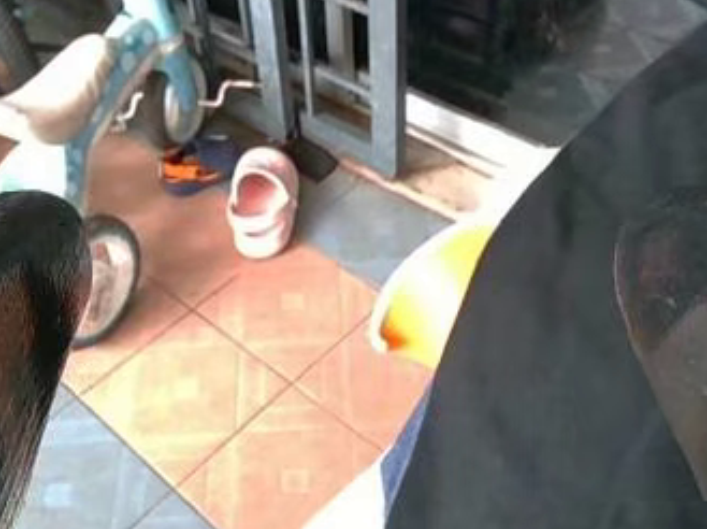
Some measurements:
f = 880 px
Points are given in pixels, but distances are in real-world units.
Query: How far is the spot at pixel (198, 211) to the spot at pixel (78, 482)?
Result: Best guess: 0.42 m.
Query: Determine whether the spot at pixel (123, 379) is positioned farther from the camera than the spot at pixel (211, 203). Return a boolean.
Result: false
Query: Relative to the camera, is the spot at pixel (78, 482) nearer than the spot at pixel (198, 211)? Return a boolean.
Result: true
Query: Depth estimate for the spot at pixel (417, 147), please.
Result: Around 1.29 m.
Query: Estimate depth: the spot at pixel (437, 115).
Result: Roughly 1.23 m.
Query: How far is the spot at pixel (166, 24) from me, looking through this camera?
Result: Maybe 1.16 m.
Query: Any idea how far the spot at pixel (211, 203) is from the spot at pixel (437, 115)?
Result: About 0.35 m, straight-line.
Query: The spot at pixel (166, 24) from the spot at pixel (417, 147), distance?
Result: Estimated: 0.40 m.
